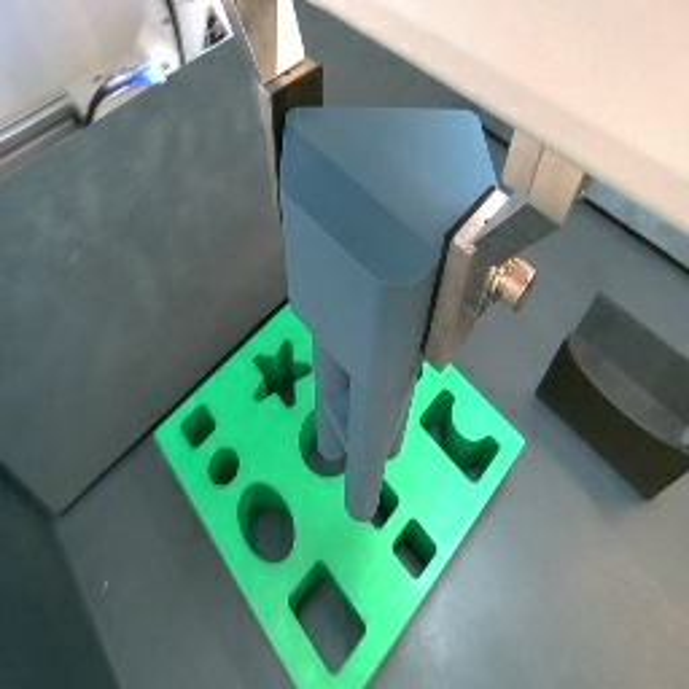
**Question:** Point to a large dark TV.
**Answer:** large dark TV not found

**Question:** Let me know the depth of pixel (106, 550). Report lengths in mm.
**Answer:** 384 mm

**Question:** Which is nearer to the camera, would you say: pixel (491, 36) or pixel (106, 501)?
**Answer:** pixel (491, 36)

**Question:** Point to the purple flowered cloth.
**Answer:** not visible

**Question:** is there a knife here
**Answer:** no

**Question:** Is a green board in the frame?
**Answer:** yes

